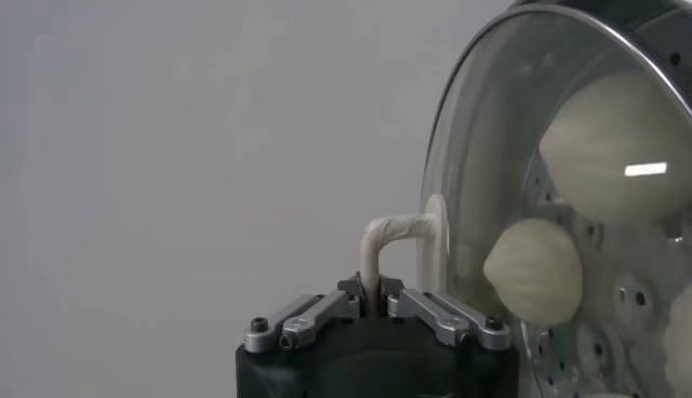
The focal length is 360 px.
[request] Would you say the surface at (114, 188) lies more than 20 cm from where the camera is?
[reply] yes
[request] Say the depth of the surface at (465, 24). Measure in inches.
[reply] Estimated at 20.2 in.
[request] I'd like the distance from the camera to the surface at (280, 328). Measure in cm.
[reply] Somewhere near 15.9 cm.
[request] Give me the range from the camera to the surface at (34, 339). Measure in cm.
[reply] Its depth is about 46.5 cm.
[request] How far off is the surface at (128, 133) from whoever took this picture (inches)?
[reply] About 19.1 in.
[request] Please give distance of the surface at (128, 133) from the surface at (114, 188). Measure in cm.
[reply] Roughly 7.8 cm.
